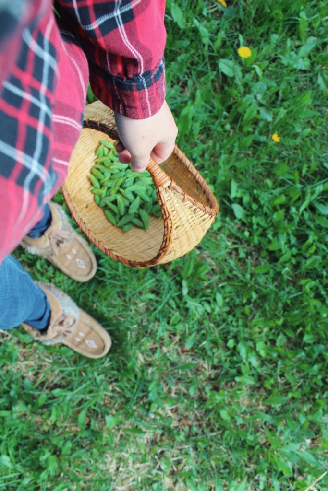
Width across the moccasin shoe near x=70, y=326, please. My estimate is 3.3 in.
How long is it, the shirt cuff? Roughly 3.9 in at its longest.
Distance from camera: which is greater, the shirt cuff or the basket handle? the basket handle
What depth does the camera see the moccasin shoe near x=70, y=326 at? Its depth is about 48.5 in.
